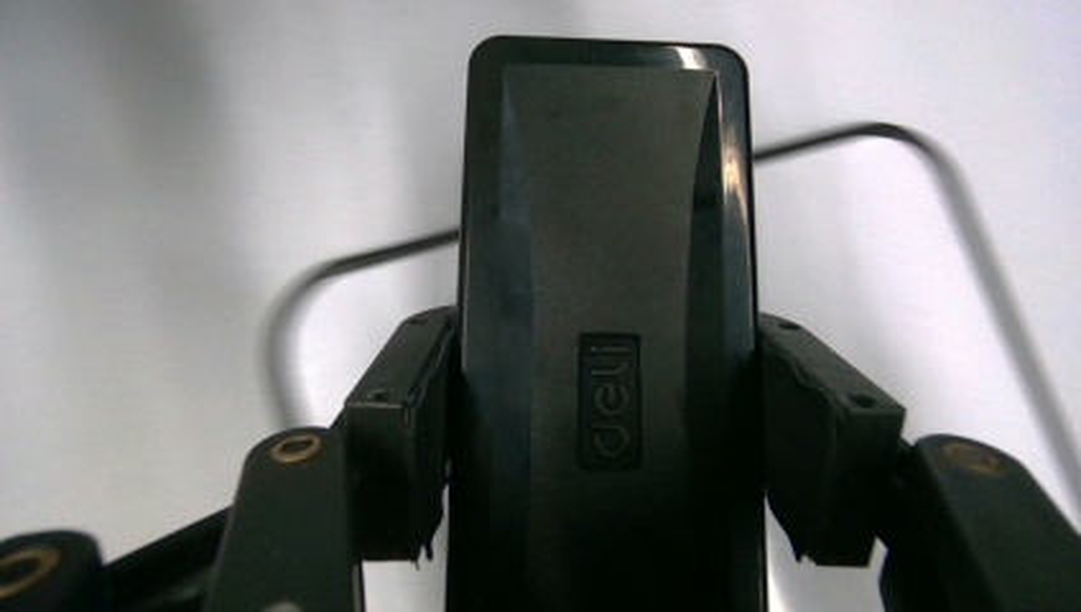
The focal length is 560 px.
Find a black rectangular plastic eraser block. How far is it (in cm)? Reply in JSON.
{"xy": [605, 478], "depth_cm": 7.7}
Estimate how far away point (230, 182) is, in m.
0.120
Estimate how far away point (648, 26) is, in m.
0.137
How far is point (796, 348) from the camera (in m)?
0.077
